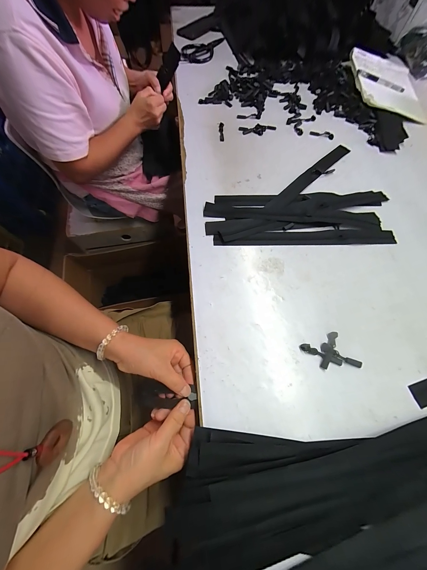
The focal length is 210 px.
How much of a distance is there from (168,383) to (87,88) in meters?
0.591

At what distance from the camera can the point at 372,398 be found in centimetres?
30.3

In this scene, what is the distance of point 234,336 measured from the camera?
33.8 cm

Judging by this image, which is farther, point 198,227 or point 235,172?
point 235,172

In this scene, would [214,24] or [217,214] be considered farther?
[214,24]

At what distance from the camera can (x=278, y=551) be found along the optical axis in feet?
0.781

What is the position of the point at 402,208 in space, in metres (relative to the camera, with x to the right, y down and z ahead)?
(0.400, -0.162, 0.446)

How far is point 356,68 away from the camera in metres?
0.591

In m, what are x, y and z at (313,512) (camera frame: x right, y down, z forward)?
(0.118, 0.266, 0.246)

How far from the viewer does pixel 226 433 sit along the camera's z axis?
0.282 metres

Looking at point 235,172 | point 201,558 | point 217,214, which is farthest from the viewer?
point 235,172

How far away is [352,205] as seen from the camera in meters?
0.437

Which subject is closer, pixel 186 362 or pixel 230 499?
pixel 230 499

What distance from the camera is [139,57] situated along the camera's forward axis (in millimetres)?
1736

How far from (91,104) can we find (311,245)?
1.822 ft

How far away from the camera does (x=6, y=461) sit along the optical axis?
165mm

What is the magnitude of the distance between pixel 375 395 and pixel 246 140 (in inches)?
23.12

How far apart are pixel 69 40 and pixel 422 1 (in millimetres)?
984

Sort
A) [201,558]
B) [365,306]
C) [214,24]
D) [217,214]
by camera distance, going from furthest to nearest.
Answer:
[214,24] > [217,214] > [365,306] > [201,558]

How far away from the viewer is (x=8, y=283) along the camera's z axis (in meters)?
0.278

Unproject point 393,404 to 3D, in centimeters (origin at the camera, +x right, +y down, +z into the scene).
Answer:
(25.7, 17.0, 30.1)

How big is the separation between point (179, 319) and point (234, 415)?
243mm

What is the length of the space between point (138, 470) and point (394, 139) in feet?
2.678
